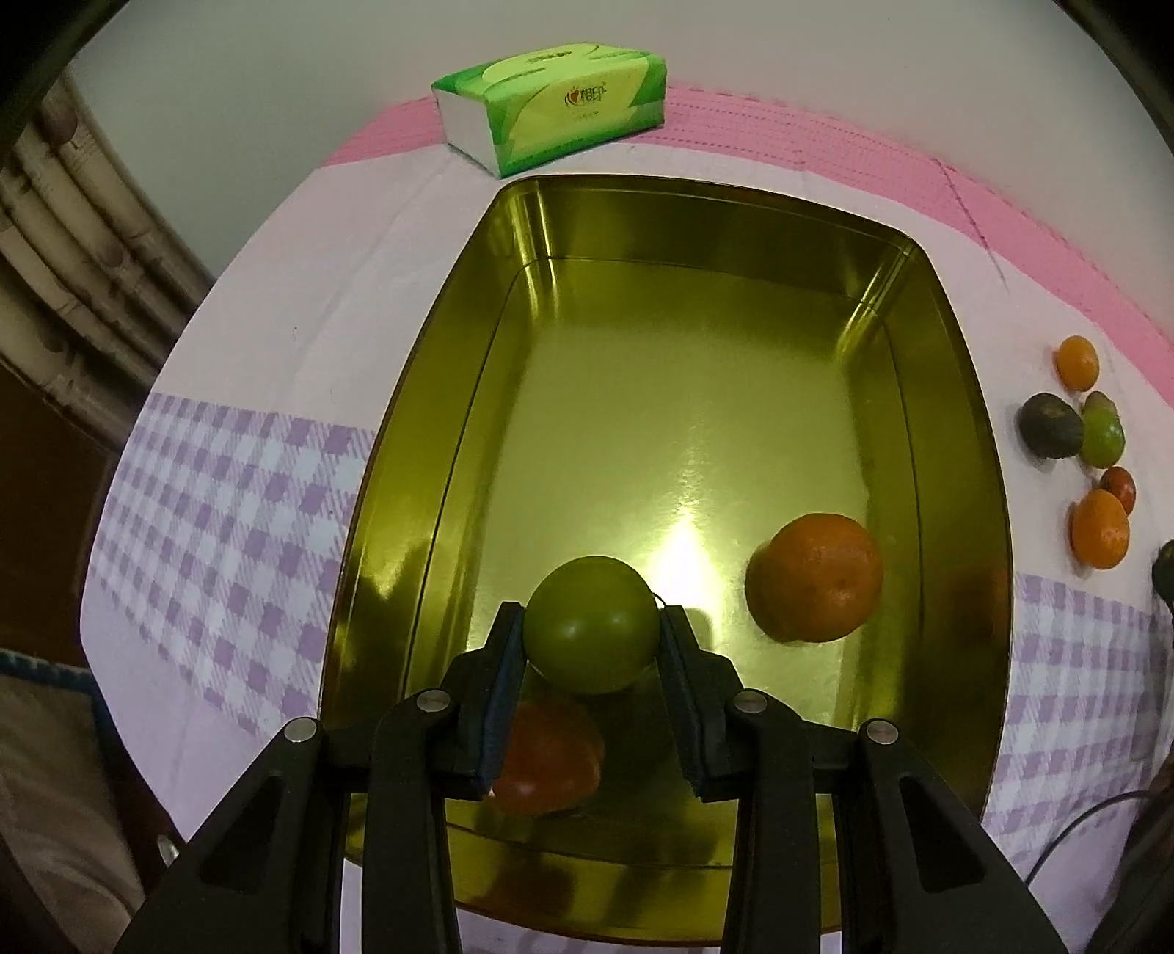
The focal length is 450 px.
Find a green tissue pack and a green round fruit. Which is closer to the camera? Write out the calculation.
Green tissue pack: pixel (515, 114), depth ≈ 18.6 cm
Green round fruit: pixel (593, 621), depth ≈ 10.1 cm
Depths: 10.1 < 18.6
Answer: green round fruit
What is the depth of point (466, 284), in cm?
13.6
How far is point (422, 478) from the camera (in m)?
0.132
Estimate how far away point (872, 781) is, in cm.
5.1
